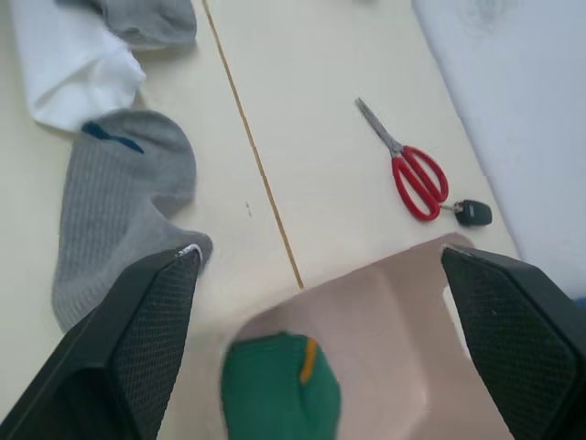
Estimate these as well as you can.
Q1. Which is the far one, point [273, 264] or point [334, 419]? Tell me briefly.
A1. Seen from the camera, of point [273, 264] and point [334, 419] the further one is point [273, 264].

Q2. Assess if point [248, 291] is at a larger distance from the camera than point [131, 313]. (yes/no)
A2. yes

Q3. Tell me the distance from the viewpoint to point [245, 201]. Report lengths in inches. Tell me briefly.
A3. The camera is separated from point [245, 201] by 11.1 inches.

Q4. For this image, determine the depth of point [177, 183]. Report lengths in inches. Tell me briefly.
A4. The estimated depth of point [177, 183] from the camera is 9.5 inches.

